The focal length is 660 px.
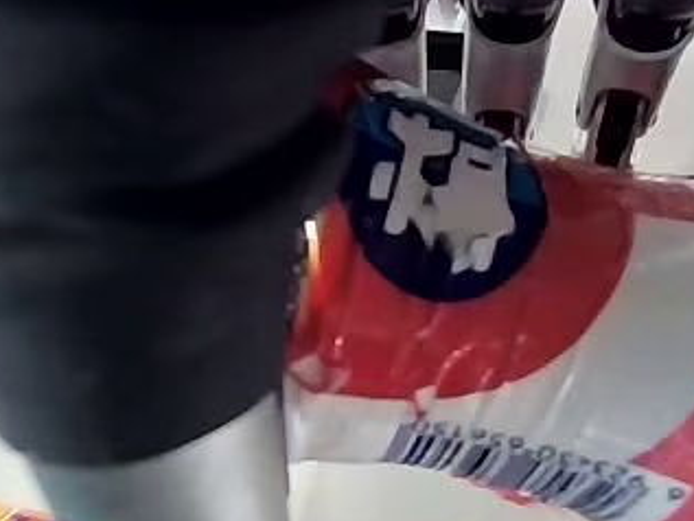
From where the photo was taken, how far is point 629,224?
0.368ft

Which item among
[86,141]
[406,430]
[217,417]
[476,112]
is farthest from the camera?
[476,112]

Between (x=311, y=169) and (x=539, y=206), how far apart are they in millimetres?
57

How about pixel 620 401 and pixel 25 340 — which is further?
pixel 620 401

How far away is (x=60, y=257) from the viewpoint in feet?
0.192

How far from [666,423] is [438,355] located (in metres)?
0.045

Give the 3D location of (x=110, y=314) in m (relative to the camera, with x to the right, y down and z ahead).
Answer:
(-0.022, 0.005, 0.062)

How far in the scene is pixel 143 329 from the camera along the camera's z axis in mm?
64

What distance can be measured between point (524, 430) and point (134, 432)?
0.067 m

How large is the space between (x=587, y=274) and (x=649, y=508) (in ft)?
0.165

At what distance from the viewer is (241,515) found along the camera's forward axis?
81mm

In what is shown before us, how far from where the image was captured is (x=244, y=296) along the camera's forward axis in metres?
0.066

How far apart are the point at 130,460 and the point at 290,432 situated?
0.036m

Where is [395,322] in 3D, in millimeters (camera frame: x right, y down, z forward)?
(8, 10, 101)

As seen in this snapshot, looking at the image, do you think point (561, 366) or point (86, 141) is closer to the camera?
point (86, 141)

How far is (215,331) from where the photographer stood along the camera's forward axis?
0.067m

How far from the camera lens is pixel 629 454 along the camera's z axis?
114 mm

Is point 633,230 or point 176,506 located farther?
point 633,230

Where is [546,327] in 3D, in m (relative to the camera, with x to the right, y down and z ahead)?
(0.033, 0.011, 0.107)

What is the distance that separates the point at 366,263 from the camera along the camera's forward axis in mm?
99

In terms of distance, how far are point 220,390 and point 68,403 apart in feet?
0.048

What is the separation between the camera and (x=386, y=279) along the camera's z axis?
0.100 m

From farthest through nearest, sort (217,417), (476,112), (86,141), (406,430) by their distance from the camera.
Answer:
(476,112) > (406,430) > (217,417) > (86,141)
